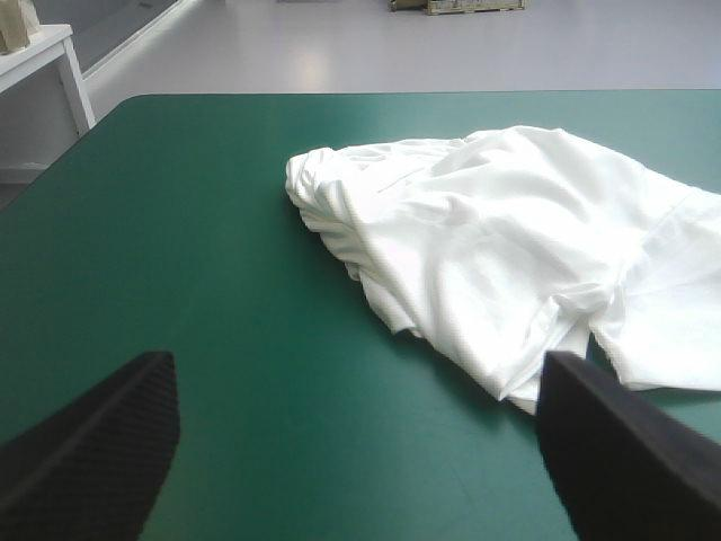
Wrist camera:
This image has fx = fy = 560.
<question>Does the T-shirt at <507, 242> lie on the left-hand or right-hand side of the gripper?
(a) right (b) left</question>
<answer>(a) right</answer>
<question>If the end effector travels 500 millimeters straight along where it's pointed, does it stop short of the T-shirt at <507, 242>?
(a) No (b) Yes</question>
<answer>(a) No</answer>
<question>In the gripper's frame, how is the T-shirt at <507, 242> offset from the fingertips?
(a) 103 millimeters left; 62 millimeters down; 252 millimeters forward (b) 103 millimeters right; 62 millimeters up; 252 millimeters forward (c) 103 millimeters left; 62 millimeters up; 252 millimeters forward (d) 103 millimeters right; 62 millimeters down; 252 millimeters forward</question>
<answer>(d) 103 millimeters right; 62 millimeters down; 252 millimeters forward</answer>
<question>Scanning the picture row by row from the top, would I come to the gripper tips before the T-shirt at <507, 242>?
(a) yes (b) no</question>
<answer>(b) no</answer>
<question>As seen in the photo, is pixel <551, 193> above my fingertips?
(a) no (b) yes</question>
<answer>(b) yes</answer>
